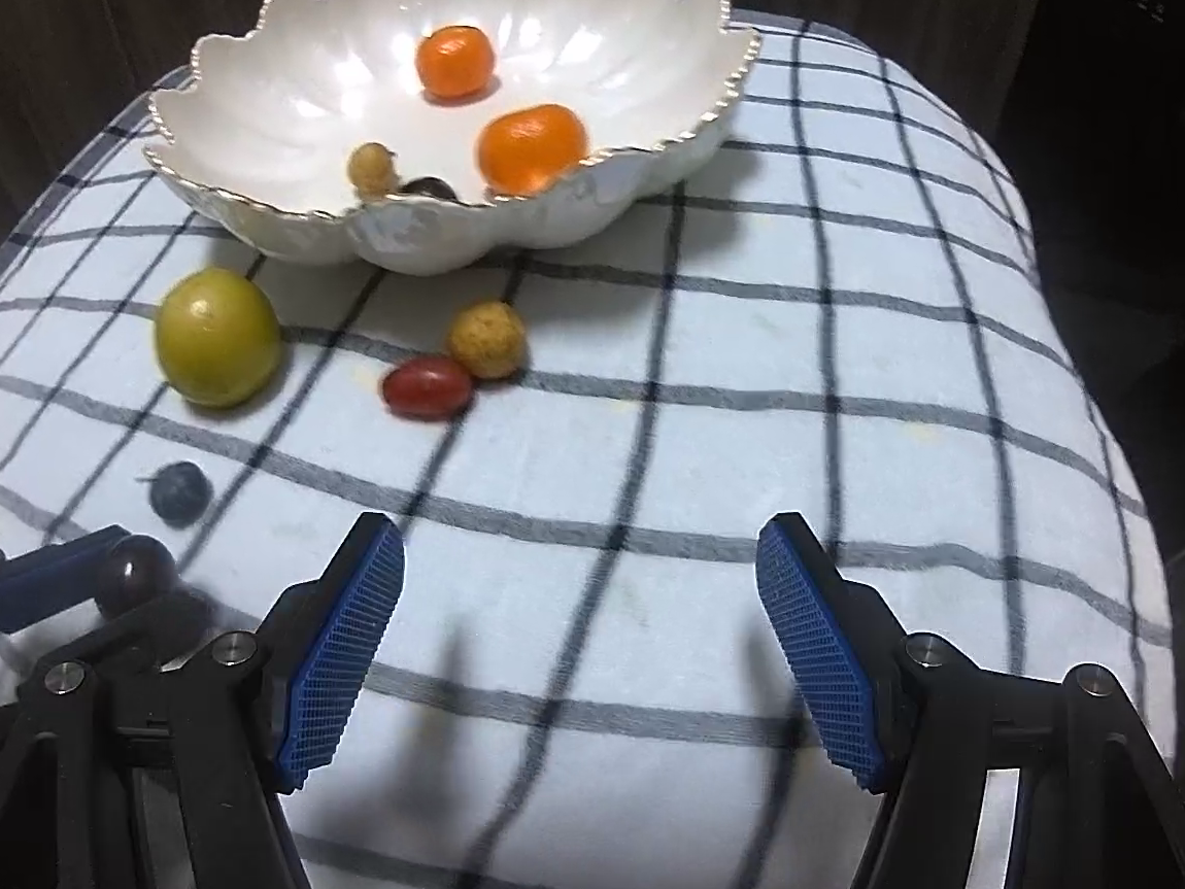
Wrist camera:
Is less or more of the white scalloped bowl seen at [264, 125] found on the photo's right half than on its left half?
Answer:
less
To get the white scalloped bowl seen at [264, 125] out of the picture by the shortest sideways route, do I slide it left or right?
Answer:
left
